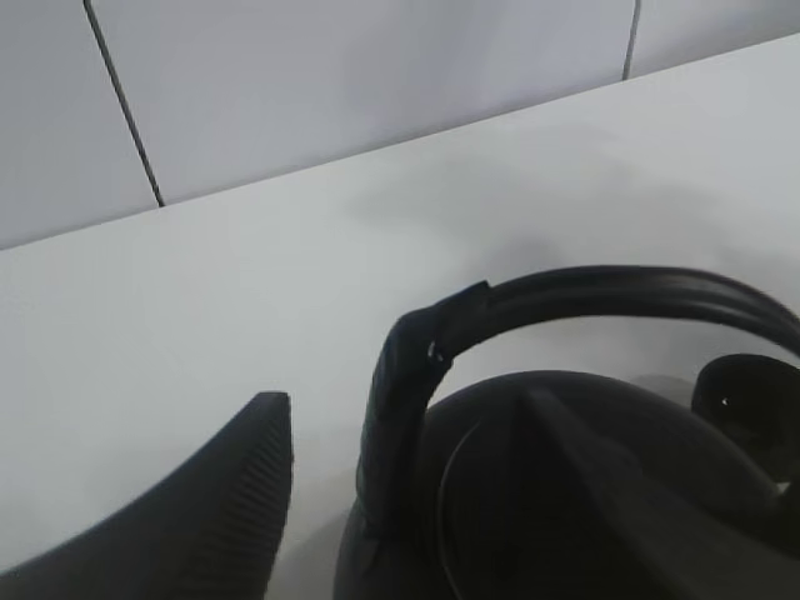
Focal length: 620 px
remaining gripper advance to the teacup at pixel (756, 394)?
Approx. 120 millimeters

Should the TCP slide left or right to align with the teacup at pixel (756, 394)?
Right

